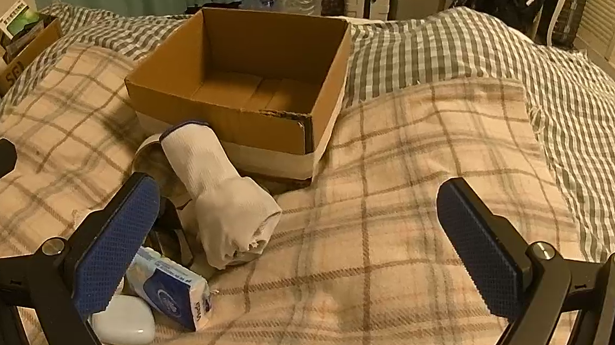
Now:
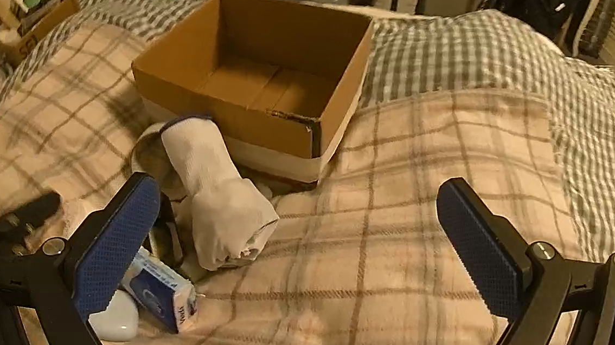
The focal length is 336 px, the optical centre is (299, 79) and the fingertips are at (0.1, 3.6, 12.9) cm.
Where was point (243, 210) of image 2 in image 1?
[246, 205]
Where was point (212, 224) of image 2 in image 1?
[218, 221]
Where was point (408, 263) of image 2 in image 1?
[408, 237]
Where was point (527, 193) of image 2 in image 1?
[512, 167]
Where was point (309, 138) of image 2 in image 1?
[302, 134]
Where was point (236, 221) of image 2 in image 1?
[241, 216]
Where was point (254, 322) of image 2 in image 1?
[269, 310]
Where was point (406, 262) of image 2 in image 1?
[406, 237]
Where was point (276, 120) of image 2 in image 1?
[269, 119]
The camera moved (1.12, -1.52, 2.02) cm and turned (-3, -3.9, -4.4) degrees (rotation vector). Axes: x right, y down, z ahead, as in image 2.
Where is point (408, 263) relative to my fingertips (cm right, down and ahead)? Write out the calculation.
In image 1: (408, 237)
Lens distortion: too large to triangulate
Depth: about 19.1 cm
Right of the camera: about 7.3 cm
Down from the camera: about 12.3 cm
Offset = (right, down, depth) - fingertips = (7.3, 12.3, 19.1) - (0.1, 3.6, 12.9) = (7.2, 8.7, 6.2) cm
If I closed now, would that point be between the fingertips? no
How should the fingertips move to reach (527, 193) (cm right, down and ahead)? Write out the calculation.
In image 1: (512, 167)
Lens distortion: too large to triangulate
Depth: about 24.1 cm
Right of the camera: about 20.9 cm
Down from the camera: about 10.4 cm
Offset = (right, down, depth) - fingertips = (20.9, 10.4, 24.1) - (0.1, 3.6, 12.9) = (20.8, 6.8, 11.2) cm
If I closed now, would that point be between the fingertips? no
